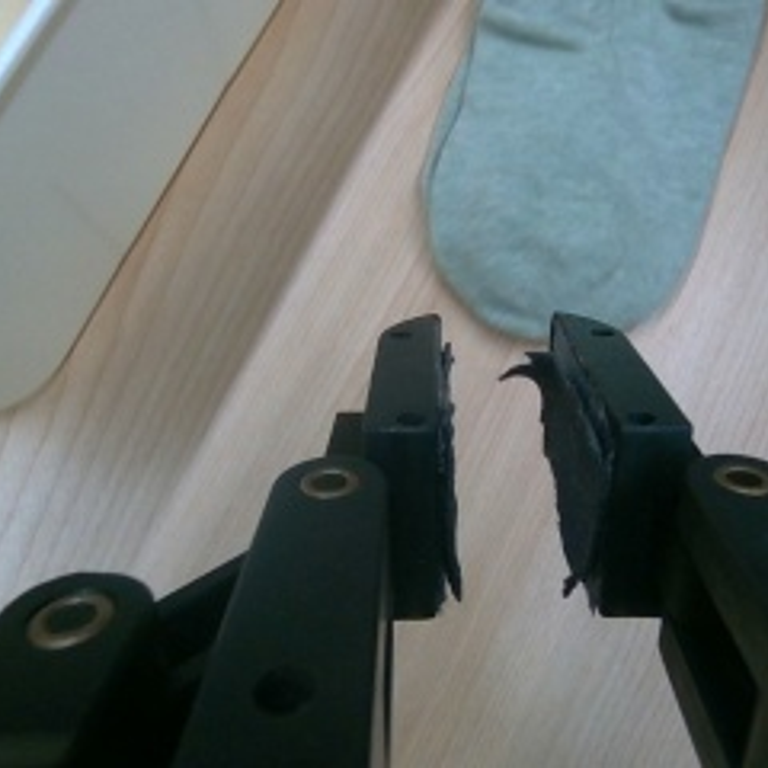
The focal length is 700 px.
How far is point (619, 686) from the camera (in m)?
0.175
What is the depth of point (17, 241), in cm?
13.7
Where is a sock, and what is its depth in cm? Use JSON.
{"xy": [590, 104], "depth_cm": 20.5}
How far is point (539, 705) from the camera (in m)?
0.173
